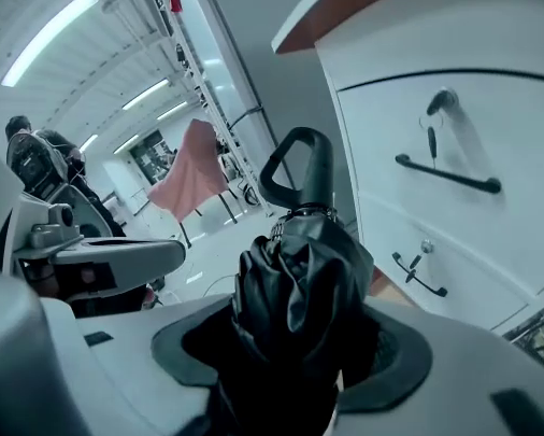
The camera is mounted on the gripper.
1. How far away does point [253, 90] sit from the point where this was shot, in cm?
42
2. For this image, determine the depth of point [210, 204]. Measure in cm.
210
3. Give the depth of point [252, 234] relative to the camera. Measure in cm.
118
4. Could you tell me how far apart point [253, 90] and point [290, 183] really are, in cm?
34
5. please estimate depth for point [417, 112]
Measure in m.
0.10
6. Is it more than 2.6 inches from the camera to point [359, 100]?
yes
